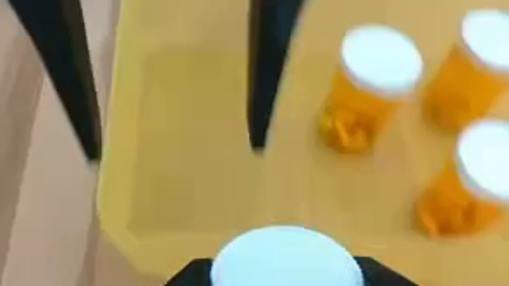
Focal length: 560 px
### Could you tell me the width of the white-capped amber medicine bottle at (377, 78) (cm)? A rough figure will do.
Roughly 4 cm

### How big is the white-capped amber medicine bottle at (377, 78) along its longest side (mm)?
Roughly 77 mm

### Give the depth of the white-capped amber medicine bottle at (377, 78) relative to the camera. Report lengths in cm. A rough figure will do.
Roughly 29 cm

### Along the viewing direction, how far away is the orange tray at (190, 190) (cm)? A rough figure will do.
Roughly 33 cm

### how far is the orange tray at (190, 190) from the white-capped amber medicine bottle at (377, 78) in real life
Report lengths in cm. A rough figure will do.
Roughly 12 cm

